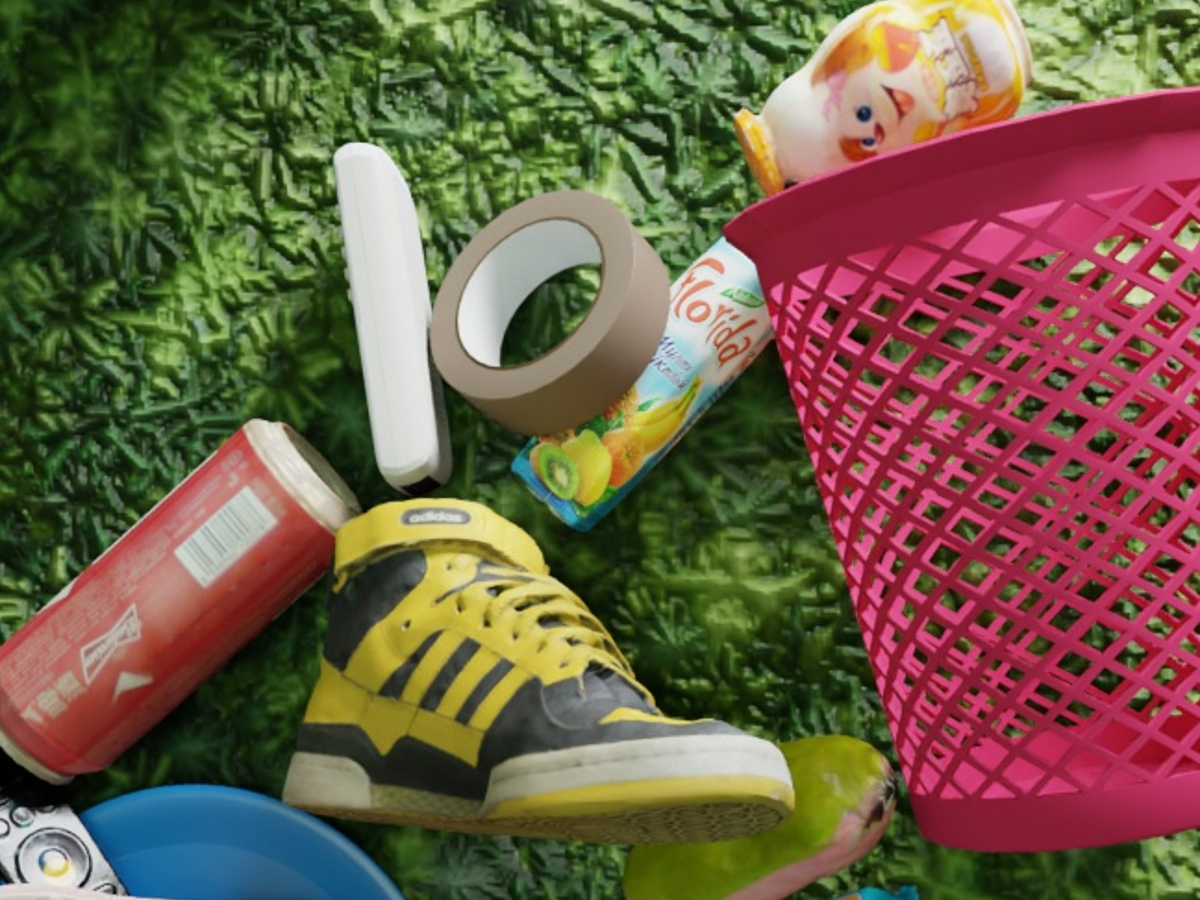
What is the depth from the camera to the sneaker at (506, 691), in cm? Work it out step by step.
Edge pixels: (296, 736), (793, 787)
Real size across the line of sight: about 18.3 cm
Apparent size = sqrt((793 - 296)^2 + (787 - 736)^2) = 500 px
Focal length: about 1700 px
Depth = focal length * real size / apparent size = 1700 * 18.3 / 500 = 62.2 cm
